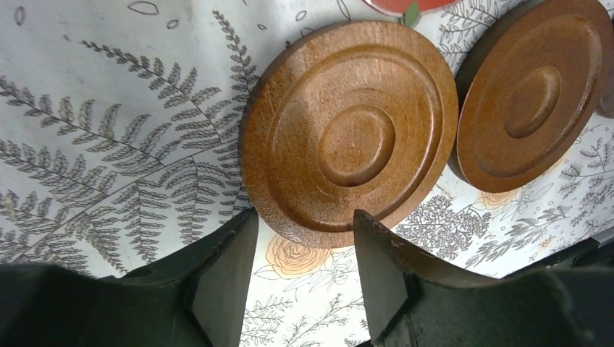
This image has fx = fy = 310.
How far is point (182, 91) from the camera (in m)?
0.116
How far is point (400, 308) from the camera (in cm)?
7.1
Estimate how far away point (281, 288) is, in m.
0.181
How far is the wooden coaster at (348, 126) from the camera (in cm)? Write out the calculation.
True size ≈ 10.7 cm
Opposite edges: (302, 243), (393, 23)
Size in pixels = √((393 - 302)² + (243 - 23)²) = 238 px
Distance from the camera = focal length × true size / size in pixels = 310 × 10.7 / 238 = 13.9 cm
